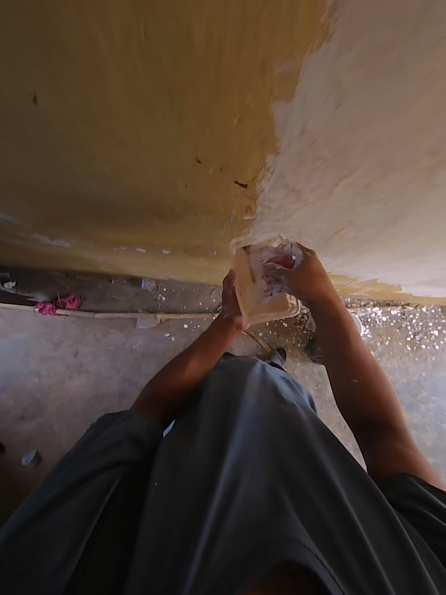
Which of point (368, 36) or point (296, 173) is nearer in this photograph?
point (368, 36)

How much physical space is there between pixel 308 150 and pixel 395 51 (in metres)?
0.117

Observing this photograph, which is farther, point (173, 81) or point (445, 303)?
point (445, 303)

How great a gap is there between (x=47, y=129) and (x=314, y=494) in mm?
612

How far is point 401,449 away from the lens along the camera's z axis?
0.268 meters

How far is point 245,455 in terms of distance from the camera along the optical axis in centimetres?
22.5

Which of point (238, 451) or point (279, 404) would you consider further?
point (279, 404)

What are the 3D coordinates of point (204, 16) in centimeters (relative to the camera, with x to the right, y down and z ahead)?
(-1.6, -24.9, 18.0)

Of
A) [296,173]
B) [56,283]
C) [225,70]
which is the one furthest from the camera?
[56,283]

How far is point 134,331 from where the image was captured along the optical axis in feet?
4.492

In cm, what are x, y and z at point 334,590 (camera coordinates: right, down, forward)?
(7.3, 19.2, 13.4)

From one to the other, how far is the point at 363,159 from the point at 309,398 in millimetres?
502

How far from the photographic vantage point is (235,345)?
1.343 m

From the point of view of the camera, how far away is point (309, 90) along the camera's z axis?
0.228 metres

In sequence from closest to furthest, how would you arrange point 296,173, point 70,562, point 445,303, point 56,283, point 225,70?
point 70,562
point 225,70
point 296,173
point 445,303
point 56,283

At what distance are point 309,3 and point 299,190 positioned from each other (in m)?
0.236

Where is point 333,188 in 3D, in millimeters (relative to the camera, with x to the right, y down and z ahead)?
(201, -198, 370)

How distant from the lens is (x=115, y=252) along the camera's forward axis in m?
0.875

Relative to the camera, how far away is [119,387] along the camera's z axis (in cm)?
131.1

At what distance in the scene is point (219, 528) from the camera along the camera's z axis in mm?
156

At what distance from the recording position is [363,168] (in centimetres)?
32.2

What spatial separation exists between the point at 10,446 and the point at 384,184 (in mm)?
2032

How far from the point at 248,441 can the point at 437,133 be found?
453mm
